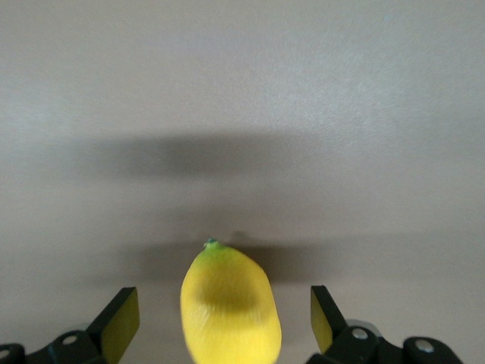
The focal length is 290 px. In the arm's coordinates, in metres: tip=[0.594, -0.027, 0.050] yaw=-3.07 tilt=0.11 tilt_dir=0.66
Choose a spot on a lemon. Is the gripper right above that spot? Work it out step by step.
Lemon: pixel (231, 326)
Where the gripper would land: (226, 285)
Error right in the image: about 0.005 m
Error up in the image: about -0.016 m
Image right, in the arm's axes = (cos(yaw), sin(yaw)) = (cos(-3.07), sin(-3.07)) = (-0.997, -0.072)
Image up, in the arm's axes = (-sin(yaw), cos(yaw)) = (0.072, -0.997)
Move = error right * image right + error up * image up = 0.005 * (-0.997, -0.072) + (-0.016) * (0.072, -0.997) = (-0.006, 0.016) m
Target = tip + move = (0.594, -0.027) + (-0.006, 0.016) = (0.588, -0.011) m
Length of the move = sqrt((-0.006)^2 + 0.016^2) = 0.017 m
Lined up (within 0.02 m)? 0.017 < 0.02, so yes
